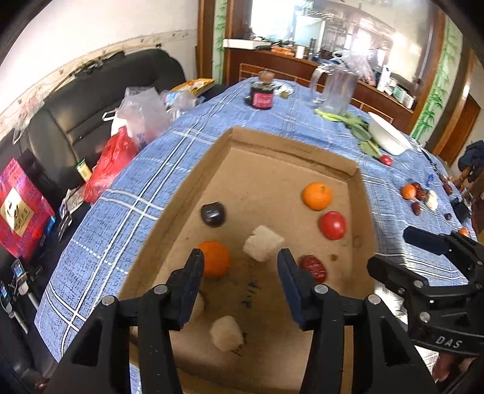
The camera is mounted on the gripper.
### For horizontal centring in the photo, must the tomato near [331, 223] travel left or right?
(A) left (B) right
(A)

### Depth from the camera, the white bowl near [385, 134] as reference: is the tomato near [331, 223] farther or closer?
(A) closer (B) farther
(A)

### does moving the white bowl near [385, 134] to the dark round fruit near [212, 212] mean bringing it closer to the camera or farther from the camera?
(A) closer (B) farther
(A)

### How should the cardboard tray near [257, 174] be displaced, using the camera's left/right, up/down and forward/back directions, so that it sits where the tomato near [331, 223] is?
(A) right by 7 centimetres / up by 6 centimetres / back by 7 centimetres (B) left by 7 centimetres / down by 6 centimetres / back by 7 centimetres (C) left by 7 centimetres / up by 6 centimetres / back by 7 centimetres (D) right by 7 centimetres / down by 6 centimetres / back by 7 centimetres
(D)

